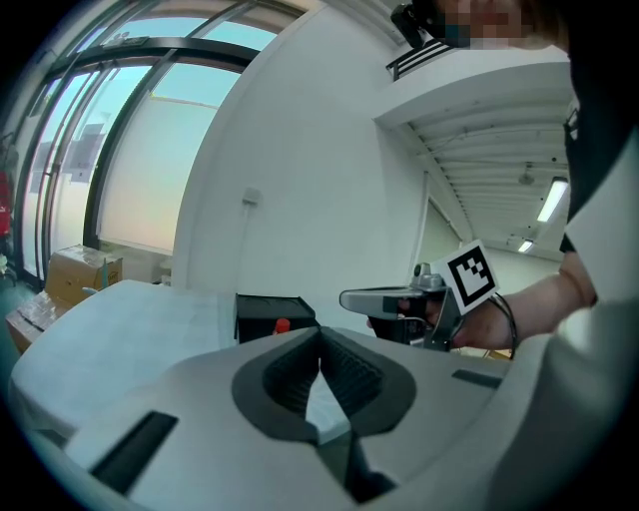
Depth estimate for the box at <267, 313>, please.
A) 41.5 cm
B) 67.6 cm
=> A
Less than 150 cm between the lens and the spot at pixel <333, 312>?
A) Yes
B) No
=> A
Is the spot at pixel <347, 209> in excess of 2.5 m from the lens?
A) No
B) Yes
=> A
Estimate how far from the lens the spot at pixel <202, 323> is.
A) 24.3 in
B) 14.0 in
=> B
